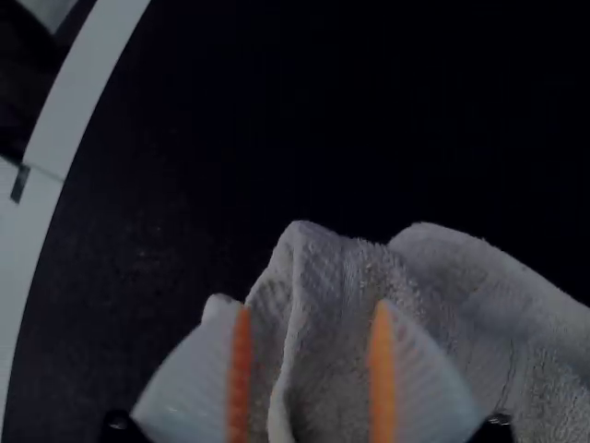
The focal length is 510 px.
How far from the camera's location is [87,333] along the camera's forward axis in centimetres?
34.1

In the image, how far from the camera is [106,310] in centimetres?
33.2

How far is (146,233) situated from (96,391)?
121 mm

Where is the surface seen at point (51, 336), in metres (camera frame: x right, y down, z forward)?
(-0.212, 0.089, 0.374)

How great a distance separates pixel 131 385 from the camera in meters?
0.30

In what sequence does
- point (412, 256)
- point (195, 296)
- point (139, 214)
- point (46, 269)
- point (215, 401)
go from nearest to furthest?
point (215, 401), point (412, 256), point (195, 296), point (139, 214), point (46, 269)

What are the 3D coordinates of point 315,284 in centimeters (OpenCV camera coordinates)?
(0.3, 1.3, 12.8)

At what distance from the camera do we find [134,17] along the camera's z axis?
0.46 meters

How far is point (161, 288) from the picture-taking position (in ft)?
0.99

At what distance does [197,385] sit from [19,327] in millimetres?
406

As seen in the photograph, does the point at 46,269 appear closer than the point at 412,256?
No

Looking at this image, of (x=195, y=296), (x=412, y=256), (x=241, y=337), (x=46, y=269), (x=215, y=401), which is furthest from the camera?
(x=46, y=269)

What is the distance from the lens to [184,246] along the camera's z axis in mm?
299

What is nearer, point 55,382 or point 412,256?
point 412,256

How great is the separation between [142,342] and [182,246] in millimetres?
67

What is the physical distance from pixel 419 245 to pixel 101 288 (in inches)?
9.47

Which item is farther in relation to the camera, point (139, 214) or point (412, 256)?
point (139, 214)

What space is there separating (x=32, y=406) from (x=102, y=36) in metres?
0.40

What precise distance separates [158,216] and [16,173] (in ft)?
1.24

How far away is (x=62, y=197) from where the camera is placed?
1.362ft

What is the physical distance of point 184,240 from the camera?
300mm

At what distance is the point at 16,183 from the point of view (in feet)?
1.83

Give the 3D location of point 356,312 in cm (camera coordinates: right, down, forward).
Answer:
(1.4, 2.1, 13.0)
